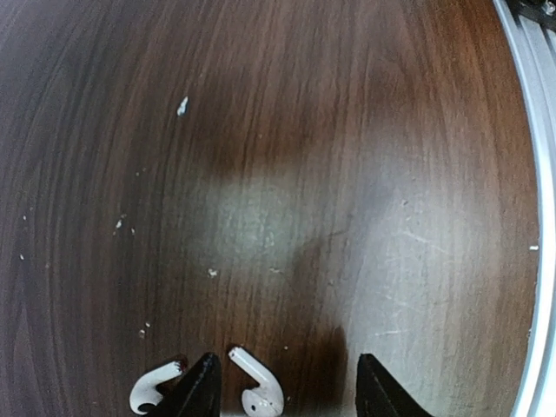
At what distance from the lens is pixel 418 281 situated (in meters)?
0.11

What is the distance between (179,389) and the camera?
68 millimetres

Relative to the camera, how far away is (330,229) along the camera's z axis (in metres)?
0.11

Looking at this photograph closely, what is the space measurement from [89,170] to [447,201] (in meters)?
0.17

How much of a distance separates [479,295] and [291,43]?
0.485ft

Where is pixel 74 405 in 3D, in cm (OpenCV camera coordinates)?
(-11.3, 10.0, 10.6)

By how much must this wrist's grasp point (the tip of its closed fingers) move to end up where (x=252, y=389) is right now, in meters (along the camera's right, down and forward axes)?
(-0.015, 0.018, 0.013)

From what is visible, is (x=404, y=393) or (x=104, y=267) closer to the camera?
(x=404, y=393)

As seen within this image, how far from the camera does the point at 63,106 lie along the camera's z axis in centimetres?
12.9

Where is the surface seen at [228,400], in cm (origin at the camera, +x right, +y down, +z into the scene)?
(-2.4, 7.7, 10.6)

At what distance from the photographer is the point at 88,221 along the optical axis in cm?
11.9

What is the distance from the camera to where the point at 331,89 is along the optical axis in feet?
0.40

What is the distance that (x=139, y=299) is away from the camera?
113mm

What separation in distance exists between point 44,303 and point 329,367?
0.15 m

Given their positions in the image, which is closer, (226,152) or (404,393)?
(404,393)

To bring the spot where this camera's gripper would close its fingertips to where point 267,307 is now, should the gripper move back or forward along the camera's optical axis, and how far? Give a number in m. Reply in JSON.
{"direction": "forward", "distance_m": 0.018}

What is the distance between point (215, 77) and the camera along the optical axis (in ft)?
0.41

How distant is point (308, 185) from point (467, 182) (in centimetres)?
7.4

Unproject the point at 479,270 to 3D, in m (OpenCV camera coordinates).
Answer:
(0.086, 0.024, 0.110)

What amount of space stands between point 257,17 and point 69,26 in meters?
0.14

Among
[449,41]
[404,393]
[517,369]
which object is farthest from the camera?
[449,41]

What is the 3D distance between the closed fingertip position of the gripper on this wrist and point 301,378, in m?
0.02

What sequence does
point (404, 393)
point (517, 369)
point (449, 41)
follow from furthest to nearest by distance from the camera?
point (449, 41) > point (517, 369) > point (404, 393)

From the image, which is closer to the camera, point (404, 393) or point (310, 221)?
point (404, 393)

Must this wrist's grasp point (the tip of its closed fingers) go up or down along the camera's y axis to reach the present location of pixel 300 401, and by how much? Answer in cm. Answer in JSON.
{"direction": "down", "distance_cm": 2.4}

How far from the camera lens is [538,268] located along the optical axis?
0.11 m
